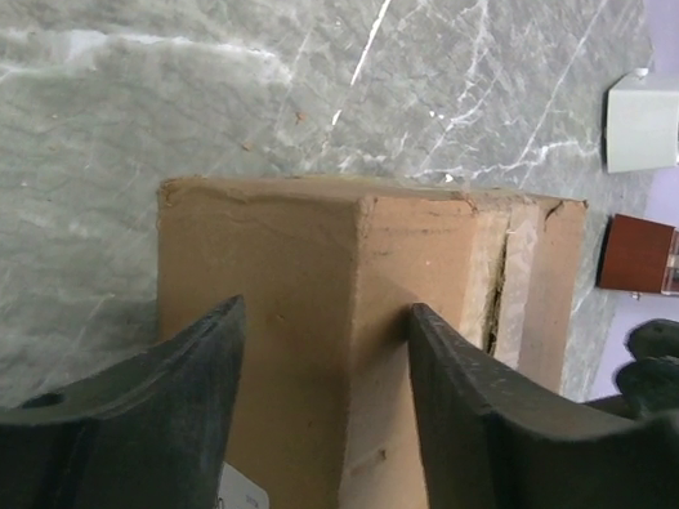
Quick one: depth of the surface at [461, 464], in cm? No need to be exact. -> In this image, the depth of the surface at [461, 464] is roughly 8 centimeters.
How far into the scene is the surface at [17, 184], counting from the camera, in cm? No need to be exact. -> From the viewpoint of this photo, the surface at [17, 184] is 16 centimeters away.
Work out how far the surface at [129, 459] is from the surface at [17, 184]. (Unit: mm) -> A string stretched from the surface at [129, 459] to the surface at [17, 184] would measure 126 millimeters.
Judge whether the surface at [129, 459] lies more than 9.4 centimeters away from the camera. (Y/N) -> N
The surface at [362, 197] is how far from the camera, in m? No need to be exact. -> From the lens, the surface at [362, 197] is about 0.13 meters away.
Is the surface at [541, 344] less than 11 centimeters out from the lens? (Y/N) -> N
